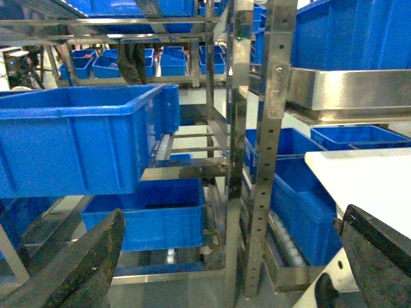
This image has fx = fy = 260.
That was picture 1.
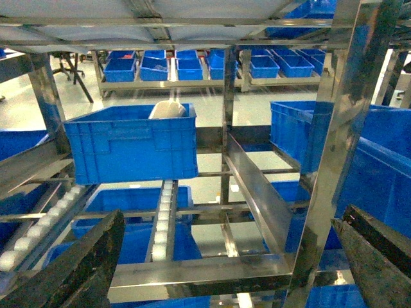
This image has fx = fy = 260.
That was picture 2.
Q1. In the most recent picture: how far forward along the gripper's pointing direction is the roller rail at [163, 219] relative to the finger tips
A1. approx. 319 mm

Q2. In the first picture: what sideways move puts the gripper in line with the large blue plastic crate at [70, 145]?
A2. 254 mm to the left

